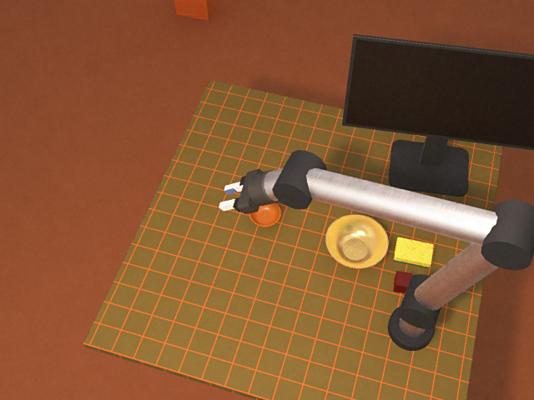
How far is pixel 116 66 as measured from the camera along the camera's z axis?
131.04 inches

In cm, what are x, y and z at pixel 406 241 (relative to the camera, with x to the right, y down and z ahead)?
(36.5, 10.8, 170.8)

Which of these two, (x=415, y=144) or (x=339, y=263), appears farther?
(x=415, y=144)

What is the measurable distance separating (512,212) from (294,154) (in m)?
0.44

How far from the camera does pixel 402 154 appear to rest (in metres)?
1.88

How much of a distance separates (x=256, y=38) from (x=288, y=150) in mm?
1672

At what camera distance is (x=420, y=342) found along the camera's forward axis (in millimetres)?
1548

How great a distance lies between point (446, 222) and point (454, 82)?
1.748 feet

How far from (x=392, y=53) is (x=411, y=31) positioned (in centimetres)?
204.1

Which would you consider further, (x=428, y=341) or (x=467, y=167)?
(x=467, y=167)

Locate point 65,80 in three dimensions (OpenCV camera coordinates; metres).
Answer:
(-1.010, -0.600, 3.280)

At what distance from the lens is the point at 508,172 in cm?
293.4

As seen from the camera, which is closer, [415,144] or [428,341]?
[428,341]

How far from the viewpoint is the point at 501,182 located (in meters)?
2.90

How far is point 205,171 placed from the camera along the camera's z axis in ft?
6.14

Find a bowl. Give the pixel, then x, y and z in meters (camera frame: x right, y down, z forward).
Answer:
[356,241], at (0.238, 0.109, 1.735)

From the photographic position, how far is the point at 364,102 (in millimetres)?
1681

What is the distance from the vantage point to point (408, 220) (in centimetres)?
120.4
